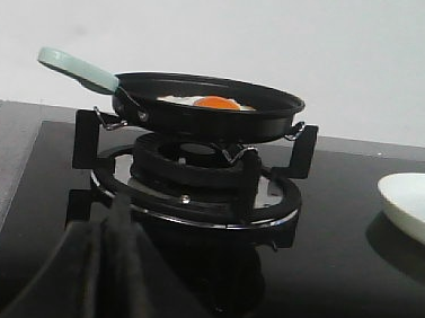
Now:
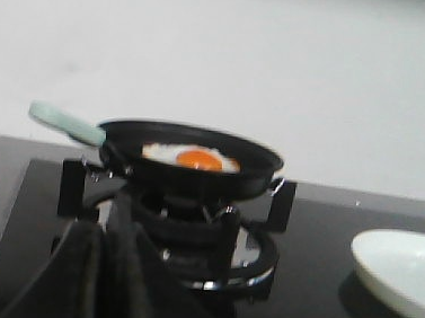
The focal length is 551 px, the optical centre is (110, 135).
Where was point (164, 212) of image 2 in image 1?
[181, 160]
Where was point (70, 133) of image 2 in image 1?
[81, 78]
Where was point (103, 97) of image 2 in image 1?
[113, 57]
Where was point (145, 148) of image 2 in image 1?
[160, 98]
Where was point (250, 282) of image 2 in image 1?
[274, 223]
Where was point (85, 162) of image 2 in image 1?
[98, 112]
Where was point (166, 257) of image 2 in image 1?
[186, 202]
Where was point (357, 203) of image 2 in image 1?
[380, 153]
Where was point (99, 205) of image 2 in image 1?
[115, 158]
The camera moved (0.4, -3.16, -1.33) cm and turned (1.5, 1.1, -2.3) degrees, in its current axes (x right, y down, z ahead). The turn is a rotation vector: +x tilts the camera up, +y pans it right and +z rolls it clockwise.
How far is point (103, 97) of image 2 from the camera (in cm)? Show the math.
Match in image 1: (113, 57)
Lens distortion: small
With the camera's turn undone = (113, 57) rotated by (-1.5, -1.1, 2.3) degrees = (105, 72)
Disparity in y = 72 − 97 = -25 px
Pixels from centre = 72 − 135 = -63 px
Depth = (focal length × move down − pixels from centre × move ahead) / disparity = (551 × (-3.16) − (-63) × (-1.33)) / (-25) = (-1741.16 − 83.79) / (-25) = -1824.95 / (-25) = 73.0 cm
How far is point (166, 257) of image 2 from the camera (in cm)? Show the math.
Match in image 1: (186, 202)
Lens distortion: small
With the camera's turn undone = (186, 202) rotated by (-1.5, -1.1, 2.3) degrees = (172, 219)
Disparity in y = 219 − 257 = -38 px
Pixels from centre = 219 − 135 = 84 px
Depth = (focal length × move down − pixels from centre × move ahead) / disparity = (551 × (-3.16) − 84 × (-1.33)) / (-38) = (-1741.16 − (-111.72)) / (-38) = -1629.44 / (-38) = 42.9 cm
